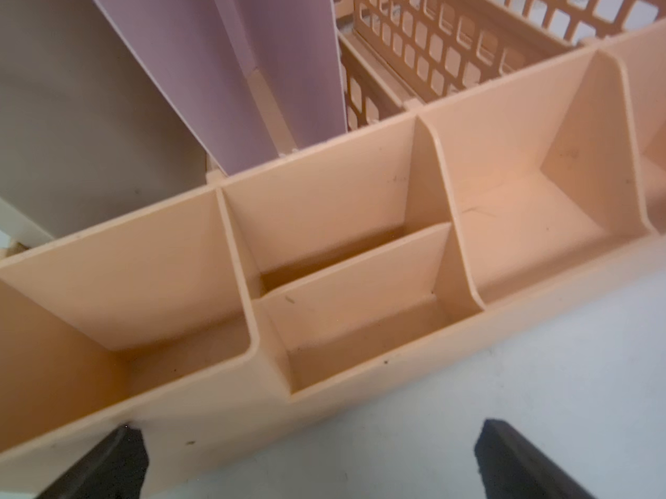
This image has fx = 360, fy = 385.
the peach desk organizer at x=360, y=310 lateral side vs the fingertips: right
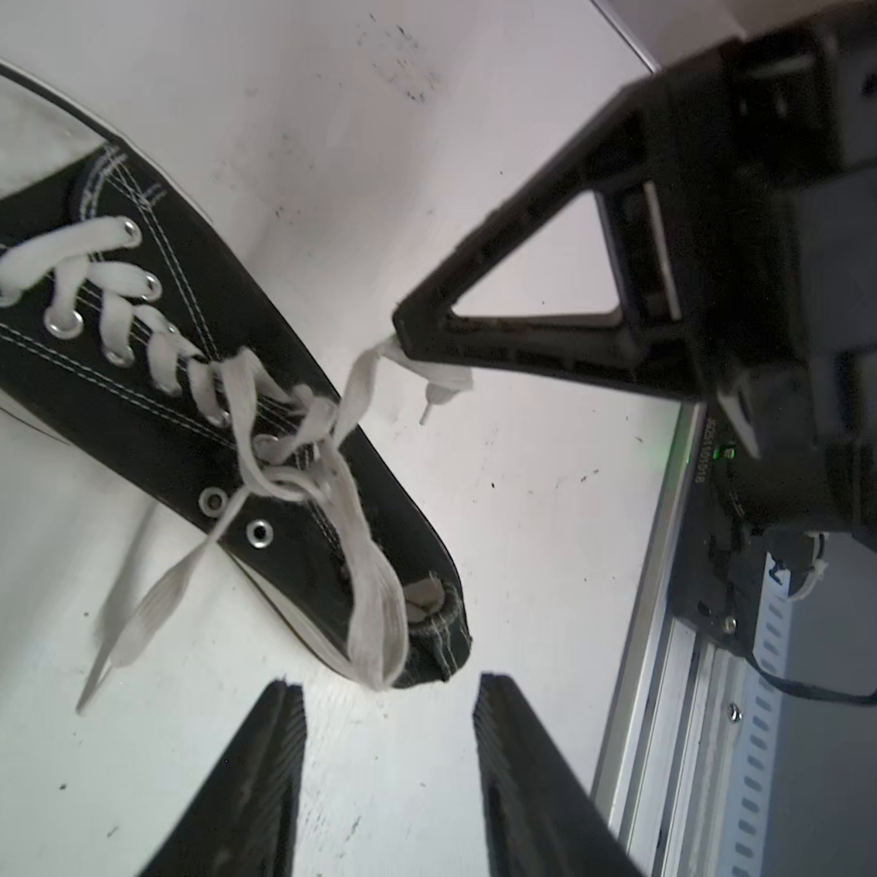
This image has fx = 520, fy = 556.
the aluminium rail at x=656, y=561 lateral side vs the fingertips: right
